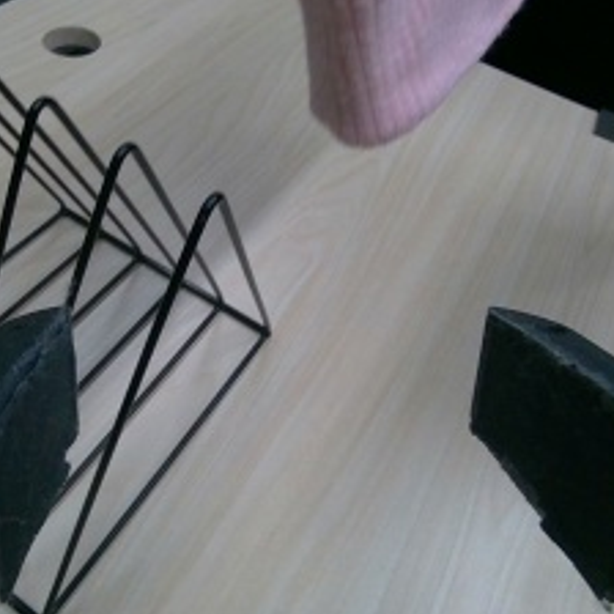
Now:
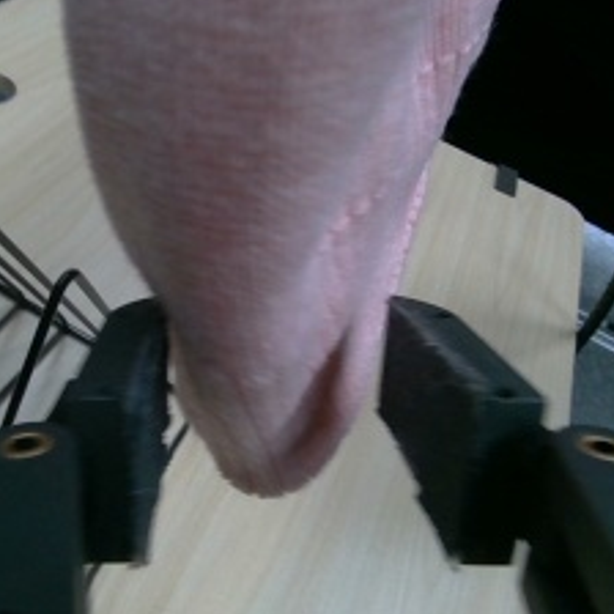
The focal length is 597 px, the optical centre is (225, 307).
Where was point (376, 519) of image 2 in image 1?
[443, 456]
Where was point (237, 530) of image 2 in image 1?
[297, 455]
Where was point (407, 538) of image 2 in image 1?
[475, 477]
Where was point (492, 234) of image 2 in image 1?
[589, 179]
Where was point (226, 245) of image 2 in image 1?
moved
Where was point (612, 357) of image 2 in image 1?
out of view
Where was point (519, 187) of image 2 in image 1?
out of view
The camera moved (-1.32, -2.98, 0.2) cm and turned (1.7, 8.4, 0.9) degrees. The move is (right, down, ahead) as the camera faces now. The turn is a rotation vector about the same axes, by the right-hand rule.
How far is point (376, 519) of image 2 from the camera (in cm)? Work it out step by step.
Same point in image 1: (443, 456)
Lens distortion: small
With the camera's turn undone = (443, 456) rotated by (-1.7, -8.4, -0.9) degrees = (352, 466)
Parallax in y = 466 - 519 = -53 px
Pixels from centre = 466 - 307 = 159 px
Depth = (focal length * move down - pixels from centre * move ahead) / parallax = (597 * (-2.98) - 159 * 0.2) / (-53) = (-1779.06 - 31.8) / (-53) = -1810.86 / (-53) = 34.2 cm
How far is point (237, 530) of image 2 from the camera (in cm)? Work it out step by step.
Same point in image 1: (297, 455)
Lens distortion: small
With the camera's turn undone = (297, 455) rotated by (-1.7, -8.4, -0.9) degrees = (212, 472)
Parallax in y = 472 - 530 = -58 px
Pixels from centre = 472 - 307 = 165 px
Depth = (focal length * move down - pixels from centre * move ahead) / parallax = (597 * (-2.98) - 165 * 0.2) / (-58) = (-1779.06 - 33) / (-58) = -1812.06 / (-58) = 31.2 cm
